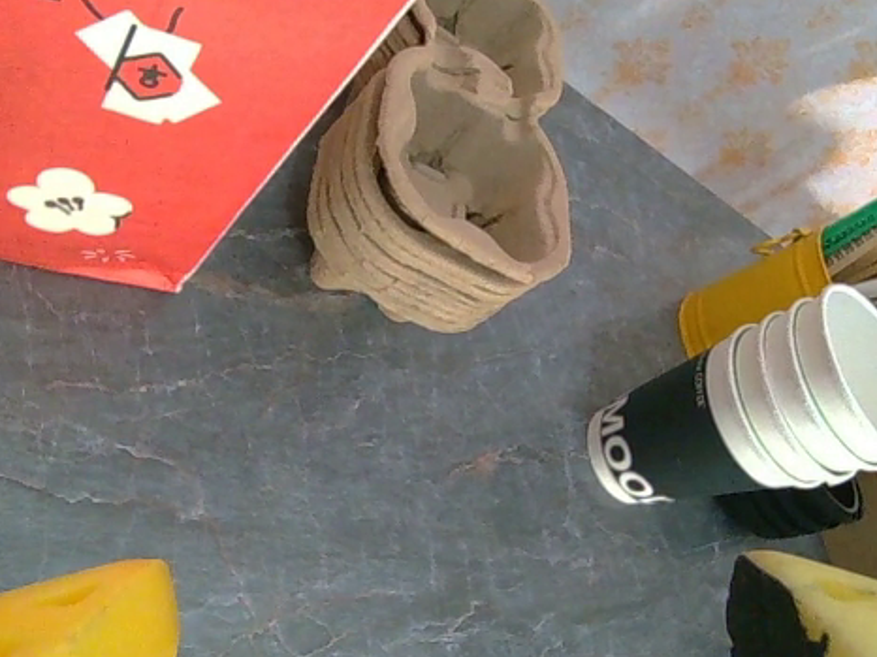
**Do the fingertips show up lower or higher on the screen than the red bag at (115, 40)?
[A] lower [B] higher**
[A]

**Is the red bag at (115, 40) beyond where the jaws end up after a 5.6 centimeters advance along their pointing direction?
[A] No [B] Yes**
[B]

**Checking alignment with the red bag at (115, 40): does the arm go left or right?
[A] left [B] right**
[A]

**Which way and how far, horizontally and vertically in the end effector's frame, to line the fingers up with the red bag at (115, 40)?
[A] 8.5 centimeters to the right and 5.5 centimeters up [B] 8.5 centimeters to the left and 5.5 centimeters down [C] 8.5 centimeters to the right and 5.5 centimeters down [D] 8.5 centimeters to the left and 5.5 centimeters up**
[D]

